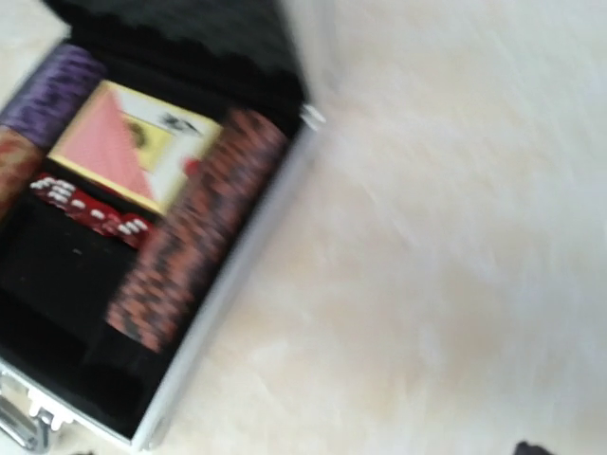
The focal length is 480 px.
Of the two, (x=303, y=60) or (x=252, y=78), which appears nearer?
(x=303, y=60)

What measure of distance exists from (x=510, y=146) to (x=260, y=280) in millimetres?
184

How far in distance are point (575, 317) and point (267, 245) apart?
7.36 inches

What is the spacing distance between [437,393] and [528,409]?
5.3 cm

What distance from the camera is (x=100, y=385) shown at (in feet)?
0.771

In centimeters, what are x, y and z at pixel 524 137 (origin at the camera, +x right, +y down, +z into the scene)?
(15.1, -6.0, 30.3)

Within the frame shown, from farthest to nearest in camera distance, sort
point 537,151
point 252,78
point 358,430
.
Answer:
point 537,151
point 252,78
point 358,430

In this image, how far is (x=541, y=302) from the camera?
26.3 centimetres

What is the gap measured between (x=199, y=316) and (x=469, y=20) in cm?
29.2

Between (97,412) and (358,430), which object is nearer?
(97,412)

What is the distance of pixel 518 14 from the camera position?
345mm

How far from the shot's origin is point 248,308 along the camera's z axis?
0.891ft

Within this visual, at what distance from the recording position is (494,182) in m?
0.292

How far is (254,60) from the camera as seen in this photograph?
0.830ft

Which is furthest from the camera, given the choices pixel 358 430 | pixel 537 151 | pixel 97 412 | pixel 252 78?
pixel 537 151

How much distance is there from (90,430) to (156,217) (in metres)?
0.128

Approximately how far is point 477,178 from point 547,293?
0.271 feet

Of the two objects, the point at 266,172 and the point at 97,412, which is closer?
the point at 97,412

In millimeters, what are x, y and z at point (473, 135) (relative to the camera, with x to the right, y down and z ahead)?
(115, -61, 306)

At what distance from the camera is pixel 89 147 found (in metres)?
0.286

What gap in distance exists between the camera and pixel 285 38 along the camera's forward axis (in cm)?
21.4

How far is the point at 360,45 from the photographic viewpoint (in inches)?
13.27

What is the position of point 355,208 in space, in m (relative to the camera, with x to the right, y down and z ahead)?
(0.034, -0.012, 0.291)
